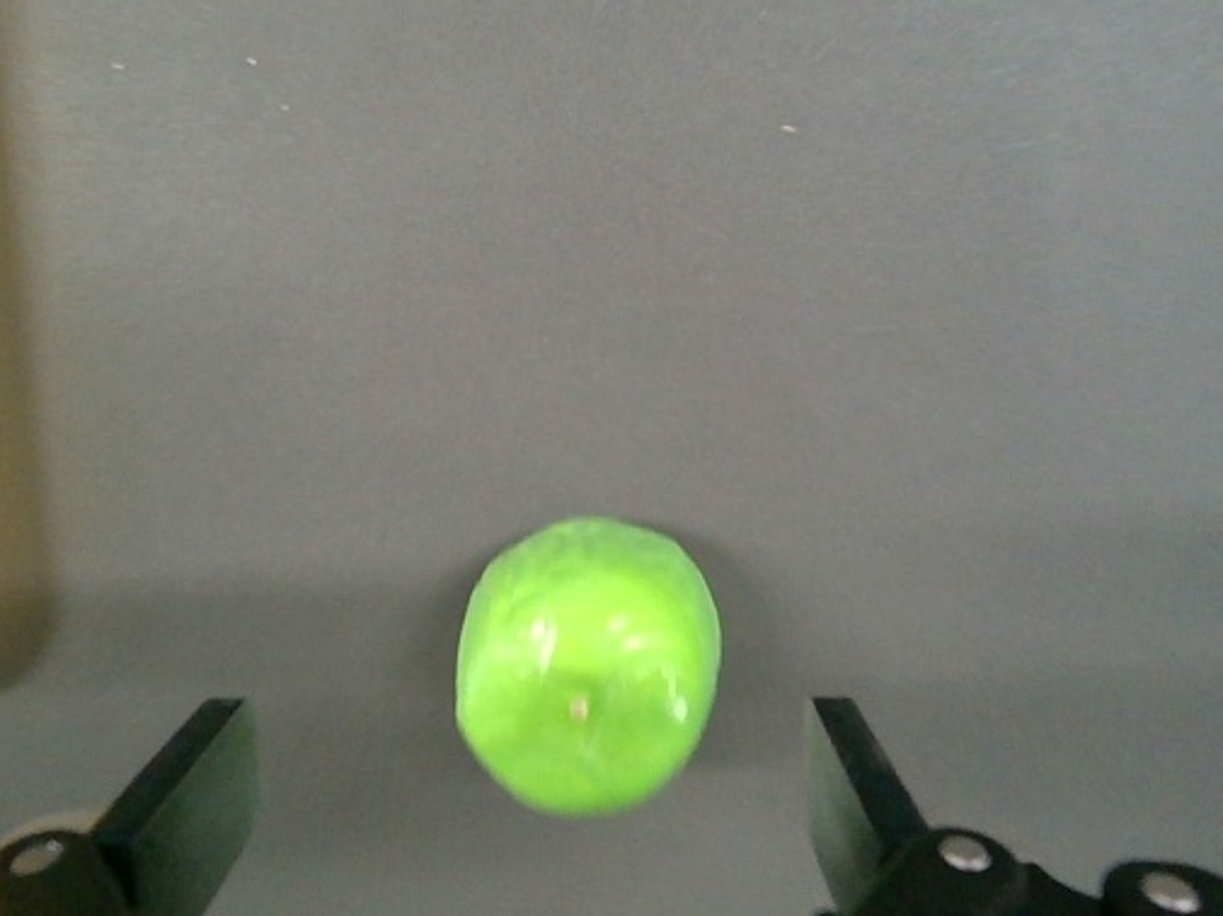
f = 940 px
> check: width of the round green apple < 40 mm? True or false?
False.
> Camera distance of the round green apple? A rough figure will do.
I'd say 229 mm.
